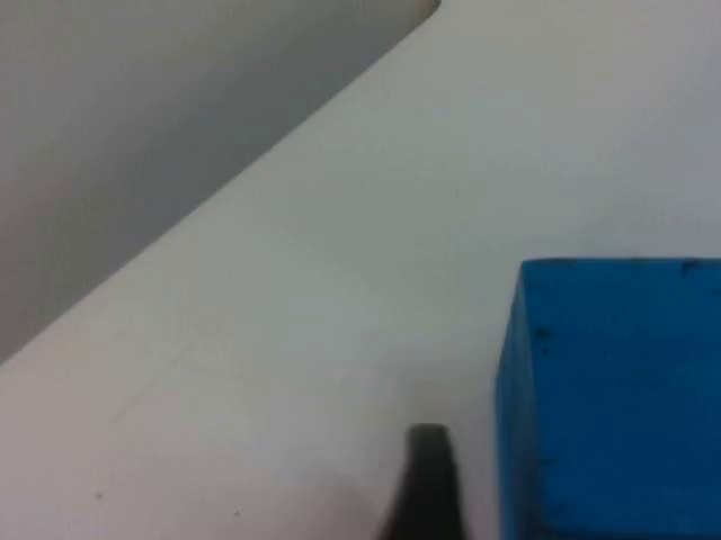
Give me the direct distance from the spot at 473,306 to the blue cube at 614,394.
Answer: 3.1 inches
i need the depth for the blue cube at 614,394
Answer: 4.3 inches
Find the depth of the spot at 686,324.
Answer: 4.6 inches
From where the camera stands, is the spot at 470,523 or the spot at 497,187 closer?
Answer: the spot at 470,523
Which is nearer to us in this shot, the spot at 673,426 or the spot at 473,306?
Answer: the spot at 673,426
